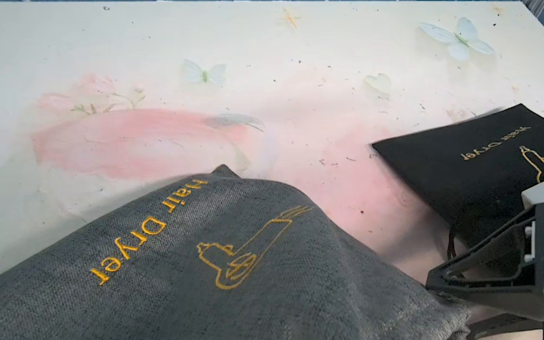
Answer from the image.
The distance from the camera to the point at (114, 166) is 34.0 cm.
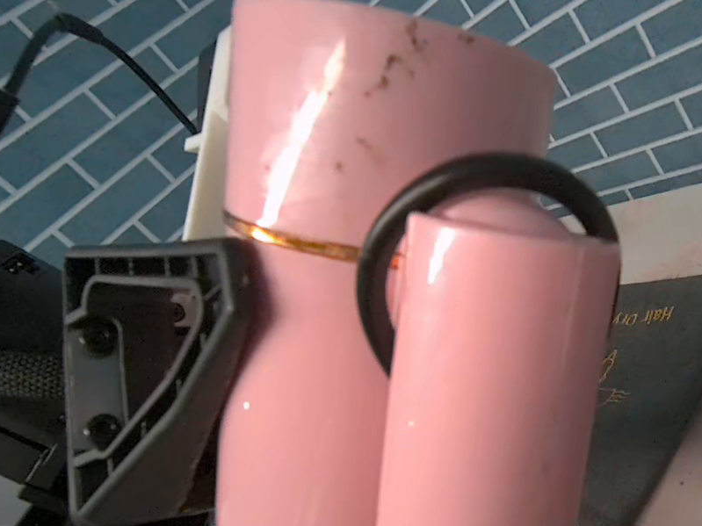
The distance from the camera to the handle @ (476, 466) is 8.0 cm.
